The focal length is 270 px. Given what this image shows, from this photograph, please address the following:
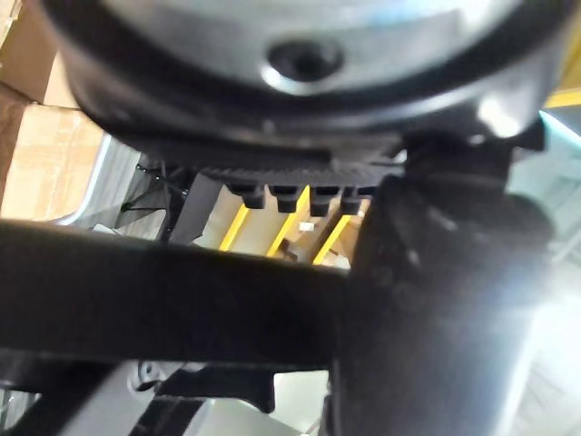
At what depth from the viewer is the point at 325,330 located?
10.2 centimetres

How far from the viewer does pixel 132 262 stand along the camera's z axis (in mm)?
97

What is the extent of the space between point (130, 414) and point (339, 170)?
10.3cm

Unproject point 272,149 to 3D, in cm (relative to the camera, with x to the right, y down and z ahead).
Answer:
(-0.7, -1.9, 6.1)

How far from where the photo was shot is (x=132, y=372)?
8.6 cm

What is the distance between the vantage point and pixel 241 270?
109 mm

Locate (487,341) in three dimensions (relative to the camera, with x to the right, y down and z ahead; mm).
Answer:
(35, 20, 52)

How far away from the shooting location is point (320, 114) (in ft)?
0.176

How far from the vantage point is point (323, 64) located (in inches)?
1.92

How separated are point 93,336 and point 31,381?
0.032 m

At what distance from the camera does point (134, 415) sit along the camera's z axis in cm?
9.2

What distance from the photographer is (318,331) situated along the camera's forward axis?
4.03 inches

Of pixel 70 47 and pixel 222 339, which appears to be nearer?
pixel 70 47

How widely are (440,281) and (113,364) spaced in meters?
0.097

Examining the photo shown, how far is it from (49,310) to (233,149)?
79 millimetres

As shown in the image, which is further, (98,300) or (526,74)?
(98,300)

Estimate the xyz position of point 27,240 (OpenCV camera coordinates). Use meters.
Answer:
(-0.091, 0.002, 0.090)

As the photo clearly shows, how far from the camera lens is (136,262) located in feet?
0.320

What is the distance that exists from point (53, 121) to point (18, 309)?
1.745ft

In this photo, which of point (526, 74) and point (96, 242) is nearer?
point (526, 74)

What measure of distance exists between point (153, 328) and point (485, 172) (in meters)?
0.101
